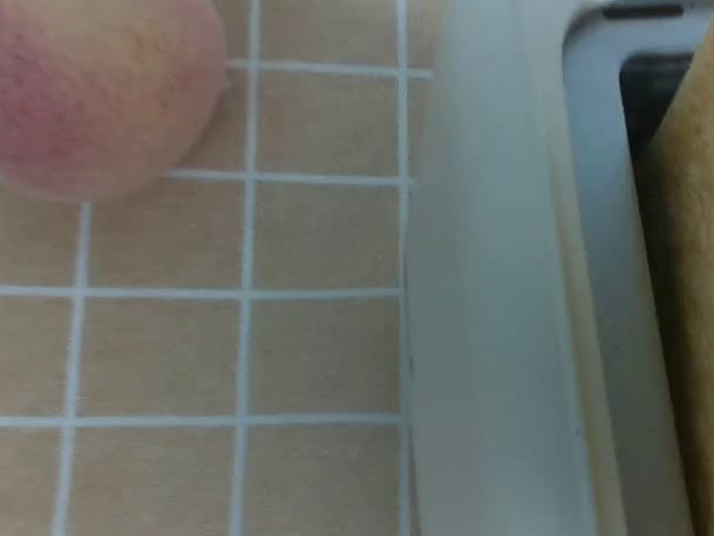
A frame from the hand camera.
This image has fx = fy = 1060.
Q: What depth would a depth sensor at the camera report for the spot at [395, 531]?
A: 30.0 cm
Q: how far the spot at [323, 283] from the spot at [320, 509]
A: 6.8 cm
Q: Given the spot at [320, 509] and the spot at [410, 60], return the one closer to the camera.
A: the spot at [320, 509]
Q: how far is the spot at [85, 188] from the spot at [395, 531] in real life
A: 12.8 cm
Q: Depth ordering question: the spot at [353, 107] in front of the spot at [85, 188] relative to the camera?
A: no
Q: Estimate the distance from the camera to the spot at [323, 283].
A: 32.5 cm
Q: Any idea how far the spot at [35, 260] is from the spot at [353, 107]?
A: 10.7 cm
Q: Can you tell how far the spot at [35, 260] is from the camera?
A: 32.1 cm
